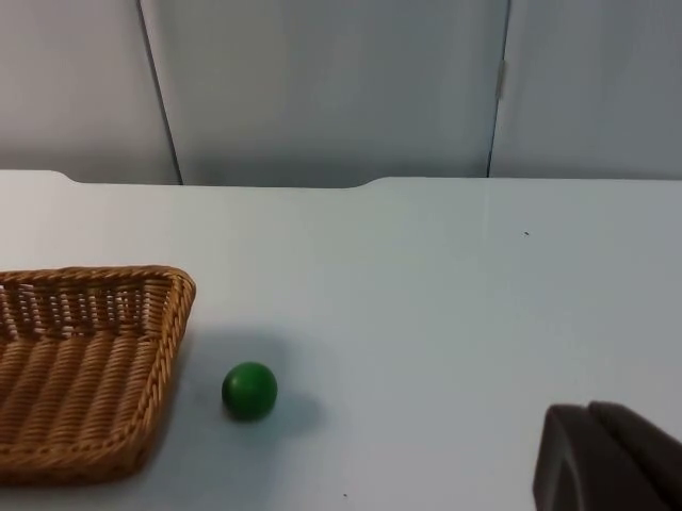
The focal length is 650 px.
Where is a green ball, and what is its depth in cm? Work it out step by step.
Pixel: (249, 385)
Edge pixels: (249, 362), (249, 419)
Size in pixels = 419 − 362 = 57 px
True size ≈ 4.4 cm
Depth = focal length × true size / size in pixels = 650 × 4.4 / 57 = 50.2 cm
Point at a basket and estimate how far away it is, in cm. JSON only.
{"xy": [91, 335], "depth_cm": 57.7}
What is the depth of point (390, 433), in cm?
49.9
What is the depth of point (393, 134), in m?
0.807
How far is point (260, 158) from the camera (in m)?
0.848
